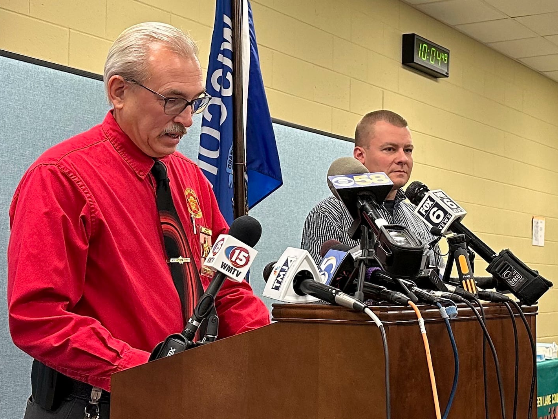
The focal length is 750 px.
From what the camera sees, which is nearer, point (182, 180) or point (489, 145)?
point (182, 180)

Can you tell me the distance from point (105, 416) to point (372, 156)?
1506 mm

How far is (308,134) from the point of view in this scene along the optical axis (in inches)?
141

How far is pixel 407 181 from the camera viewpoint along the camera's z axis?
2.50 meters

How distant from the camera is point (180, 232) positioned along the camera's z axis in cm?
154

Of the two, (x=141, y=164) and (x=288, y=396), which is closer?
(x=288, y=396)

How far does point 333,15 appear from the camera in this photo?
409 cm

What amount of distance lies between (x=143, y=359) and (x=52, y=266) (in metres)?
0.23

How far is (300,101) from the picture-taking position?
3.84 meters

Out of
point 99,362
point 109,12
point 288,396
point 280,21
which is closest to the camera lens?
point 288,396

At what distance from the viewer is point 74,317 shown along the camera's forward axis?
4.09 ft

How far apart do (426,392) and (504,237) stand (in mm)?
4984

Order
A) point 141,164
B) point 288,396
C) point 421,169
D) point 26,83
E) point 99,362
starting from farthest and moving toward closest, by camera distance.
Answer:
1. point 421,169
2. point 26,83
3. point 141,164
4. point 99,362
5. point 288,396

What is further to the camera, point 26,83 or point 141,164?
point 26,83

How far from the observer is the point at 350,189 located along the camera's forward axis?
114cm

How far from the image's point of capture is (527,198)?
6086 millimetres

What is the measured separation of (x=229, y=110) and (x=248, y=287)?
41.8 inches

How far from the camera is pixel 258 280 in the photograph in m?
3.26

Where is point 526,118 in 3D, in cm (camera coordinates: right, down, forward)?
(200, -74, 609)

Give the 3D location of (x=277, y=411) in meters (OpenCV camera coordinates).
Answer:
(0.00, 0.26, 0.98)

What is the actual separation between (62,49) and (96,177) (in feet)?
4.65

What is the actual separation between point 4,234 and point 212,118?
2.59 feet

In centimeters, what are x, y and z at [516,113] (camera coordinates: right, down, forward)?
(187, -76, 593)
